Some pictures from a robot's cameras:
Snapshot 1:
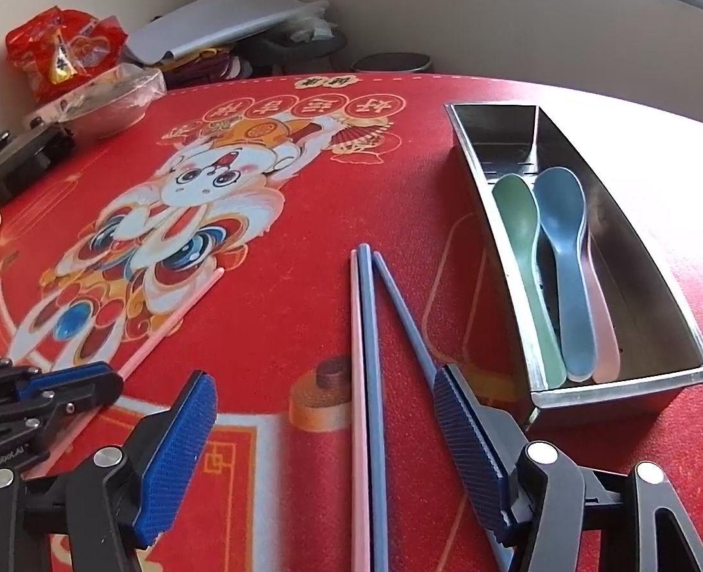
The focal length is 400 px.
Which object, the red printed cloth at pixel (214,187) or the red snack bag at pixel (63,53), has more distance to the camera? the red snack bag
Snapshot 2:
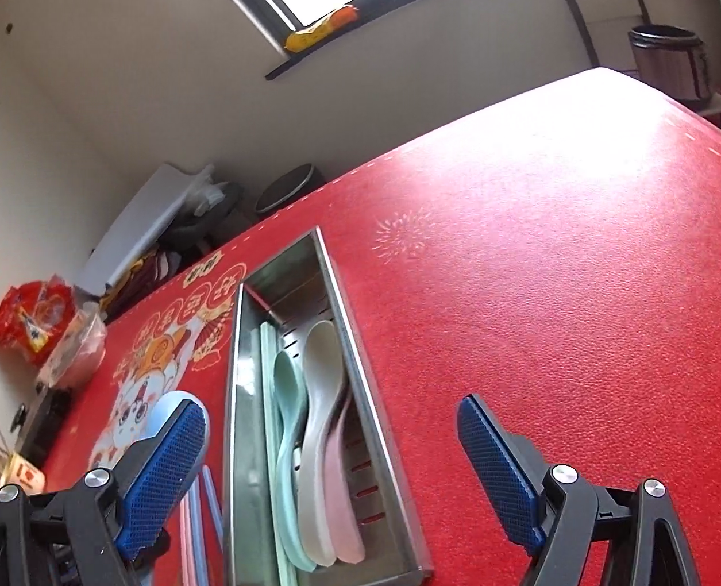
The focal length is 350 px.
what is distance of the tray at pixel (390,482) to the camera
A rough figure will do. 123 mm
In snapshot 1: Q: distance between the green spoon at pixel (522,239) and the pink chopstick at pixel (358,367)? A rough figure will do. 122 mm
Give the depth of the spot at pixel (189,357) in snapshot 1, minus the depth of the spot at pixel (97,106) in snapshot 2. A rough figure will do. -769 mm
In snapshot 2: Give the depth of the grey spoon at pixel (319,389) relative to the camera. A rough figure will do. 204 mm
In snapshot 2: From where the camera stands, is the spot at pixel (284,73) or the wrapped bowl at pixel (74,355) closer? the wrapped bowl at pixel (74,355)
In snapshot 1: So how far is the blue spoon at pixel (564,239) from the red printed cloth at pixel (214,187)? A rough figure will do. 295 mm
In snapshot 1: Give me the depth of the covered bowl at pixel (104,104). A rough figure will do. 469 mm
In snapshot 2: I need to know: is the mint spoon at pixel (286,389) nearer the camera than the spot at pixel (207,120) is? yes
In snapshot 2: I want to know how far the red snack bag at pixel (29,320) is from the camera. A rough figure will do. 625 mm
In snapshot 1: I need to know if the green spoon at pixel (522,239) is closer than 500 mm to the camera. yes
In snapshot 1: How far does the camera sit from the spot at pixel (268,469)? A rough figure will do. 161 mm
